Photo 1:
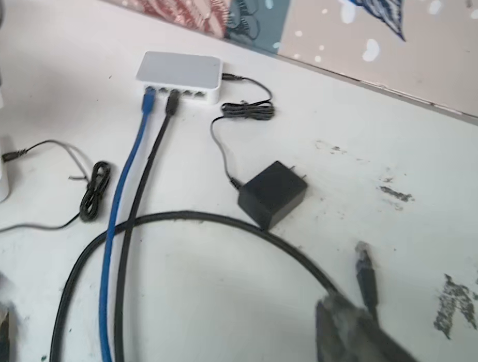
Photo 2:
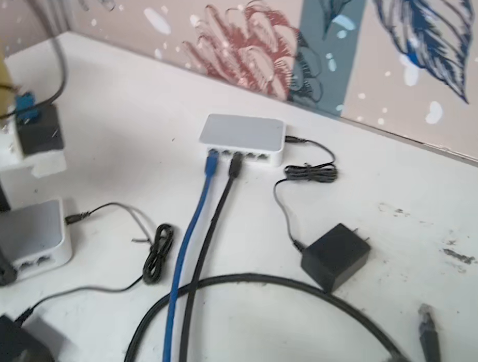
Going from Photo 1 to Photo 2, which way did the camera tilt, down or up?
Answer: Up
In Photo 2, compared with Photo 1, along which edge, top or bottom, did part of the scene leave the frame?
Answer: Bottom
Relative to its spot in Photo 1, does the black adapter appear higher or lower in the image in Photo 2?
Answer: Lower
